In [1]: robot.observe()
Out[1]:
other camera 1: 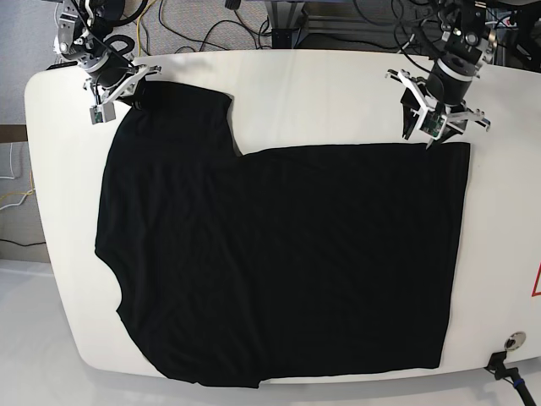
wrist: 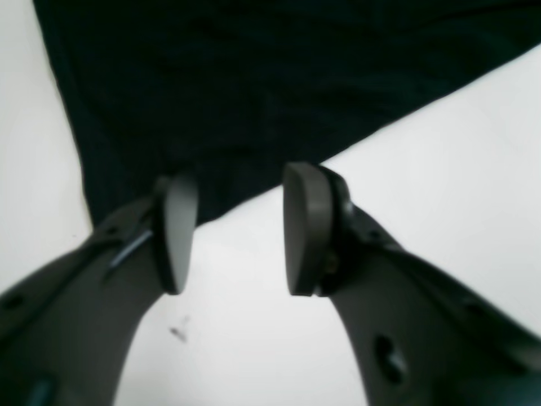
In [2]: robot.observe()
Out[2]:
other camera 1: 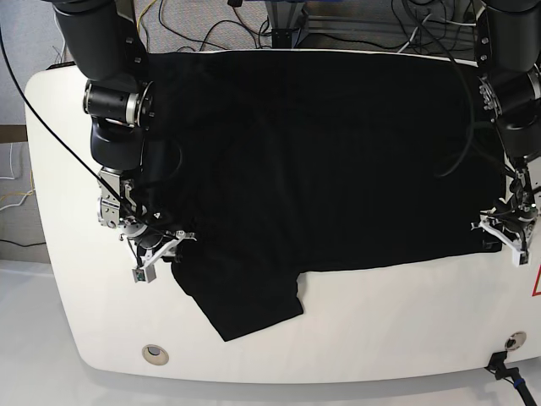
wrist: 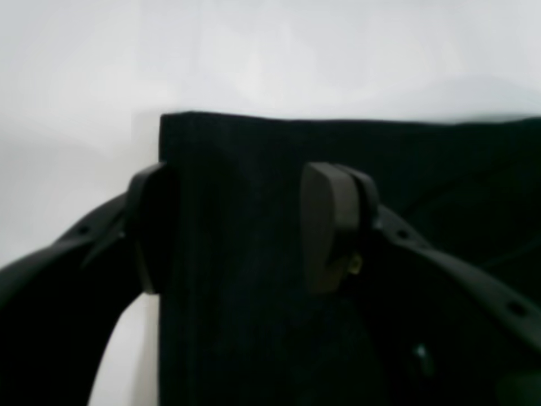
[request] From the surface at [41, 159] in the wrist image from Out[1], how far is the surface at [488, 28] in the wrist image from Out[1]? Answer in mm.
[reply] 362
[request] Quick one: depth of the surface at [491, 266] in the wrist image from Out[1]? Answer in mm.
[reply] 167
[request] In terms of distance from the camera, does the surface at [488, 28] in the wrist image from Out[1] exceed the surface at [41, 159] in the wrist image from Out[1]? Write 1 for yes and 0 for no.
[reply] 0
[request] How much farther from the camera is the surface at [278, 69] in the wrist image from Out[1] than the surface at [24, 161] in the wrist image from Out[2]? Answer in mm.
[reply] 76
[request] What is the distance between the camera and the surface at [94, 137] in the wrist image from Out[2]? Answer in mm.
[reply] 155
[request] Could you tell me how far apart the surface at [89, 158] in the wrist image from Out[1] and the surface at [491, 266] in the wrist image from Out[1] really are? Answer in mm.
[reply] 292
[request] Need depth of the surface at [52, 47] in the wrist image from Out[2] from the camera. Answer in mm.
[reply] 165
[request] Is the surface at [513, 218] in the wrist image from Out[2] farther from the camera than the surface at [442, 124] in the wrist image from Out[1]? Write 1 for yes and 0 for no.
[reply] 0
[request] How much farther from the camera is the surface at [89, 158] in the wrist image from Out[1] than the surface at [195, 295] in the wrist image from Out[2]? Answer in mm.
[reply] 113
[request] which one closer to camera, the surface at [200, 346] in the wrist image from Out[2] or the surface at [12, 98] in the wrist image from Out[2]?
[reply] surface at [200, 346] in the wrist image from Out[2]
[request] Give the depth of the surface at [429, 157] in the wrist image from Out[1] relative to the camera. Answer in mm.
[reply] 187
